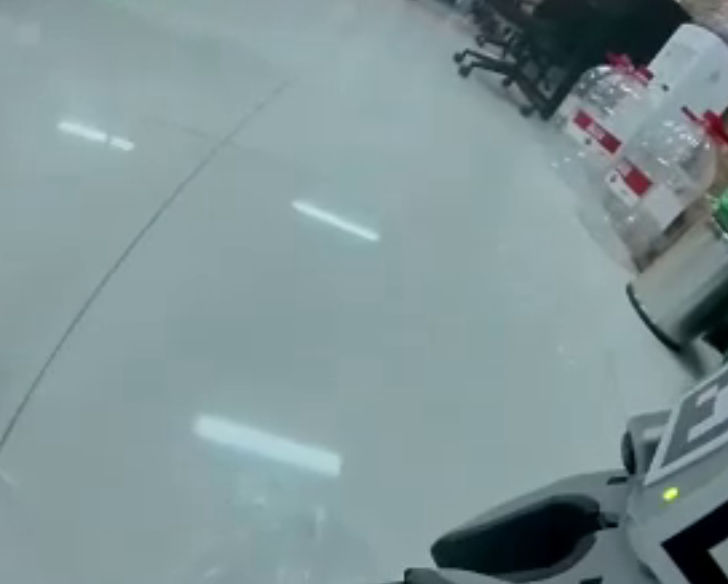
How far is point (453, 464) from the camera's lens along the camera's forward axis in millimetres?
391

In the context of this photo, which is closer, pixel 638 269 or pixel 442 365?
pixel 442 365

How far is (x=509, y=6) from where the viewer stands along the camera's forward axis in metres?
1.718

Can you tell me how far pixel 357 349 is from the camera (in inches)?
17.76

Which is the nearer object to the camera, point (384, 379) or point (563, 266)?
point (384, 379)

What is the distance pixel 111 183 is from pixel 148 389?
0.311 m

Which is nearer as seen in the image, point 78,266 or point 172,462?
point 172,462

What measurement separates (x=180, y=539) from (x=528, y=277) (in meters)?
0.692

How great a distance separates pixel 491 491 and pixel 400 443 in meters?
0.116

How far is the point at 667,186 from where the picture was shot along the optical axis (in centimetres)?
93.5

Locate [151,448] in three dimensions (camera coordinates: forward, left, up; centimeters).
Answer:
(29.5, 17.7, -12.3)

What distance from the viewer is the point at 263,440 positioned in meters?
0.337

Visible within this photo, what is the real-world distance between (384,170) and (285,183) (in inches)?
9.45

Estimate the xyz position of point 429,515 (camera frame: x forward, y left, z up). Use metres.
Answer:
(0.341, -0.062, -0.211)

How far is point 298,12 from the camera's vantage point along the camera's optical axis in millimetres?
1599

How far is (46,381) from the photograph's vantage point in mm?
295

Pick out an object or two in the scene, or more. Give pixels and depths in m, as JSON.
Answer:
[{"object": "bag", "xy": [252, 534], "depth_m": 0.278}]

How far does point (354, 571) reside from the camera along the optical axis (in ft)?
0.928
